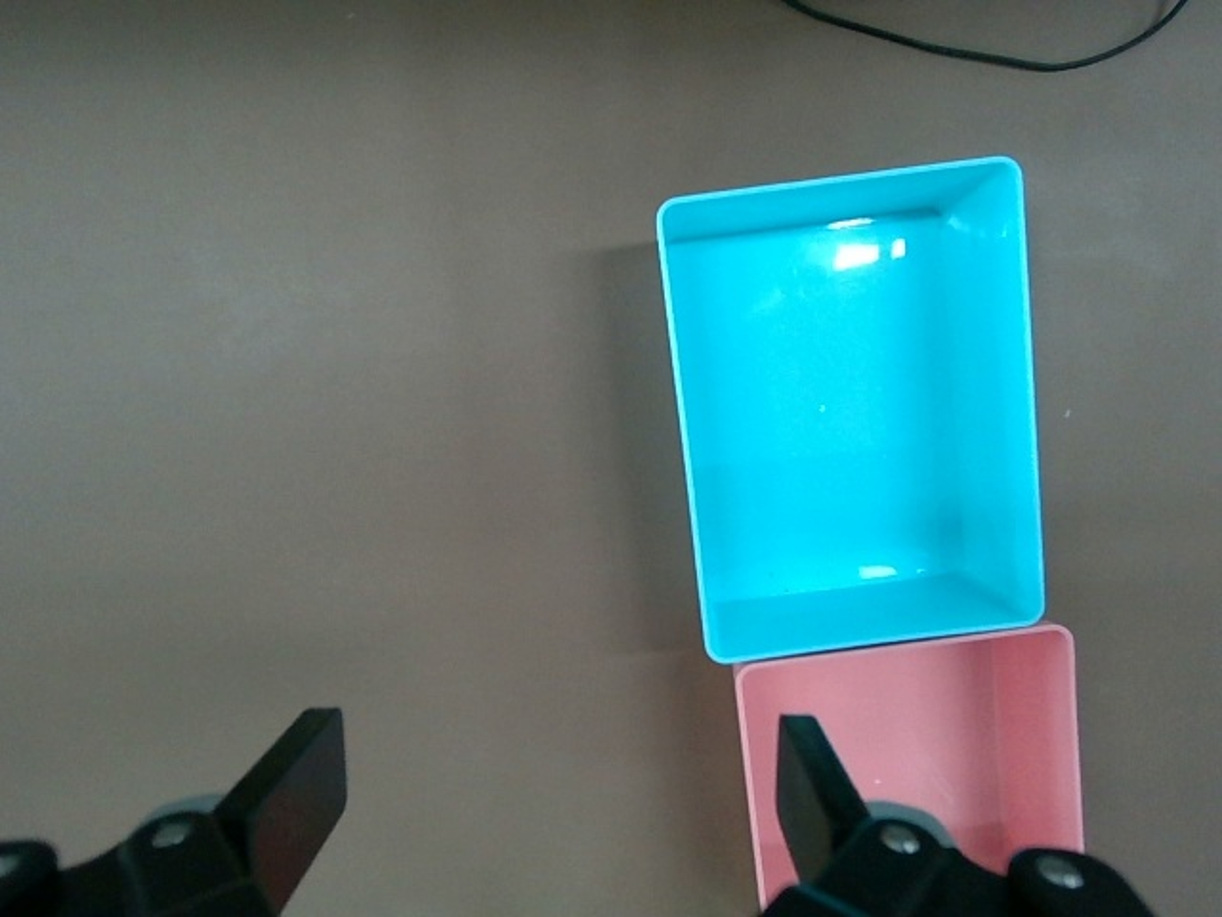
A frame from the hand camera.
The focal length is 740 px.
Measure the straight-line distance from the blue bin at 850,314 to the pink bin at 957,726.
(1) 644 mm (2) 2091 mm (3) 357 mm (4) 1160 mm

(3) 357 mm

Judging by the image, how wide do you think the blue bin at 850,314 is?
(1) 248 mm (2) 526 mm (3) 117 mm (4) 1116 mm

(1) 248 mm

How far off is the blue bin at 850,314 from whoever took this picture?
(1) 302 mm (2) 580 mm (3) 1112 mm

(2) 580 mm

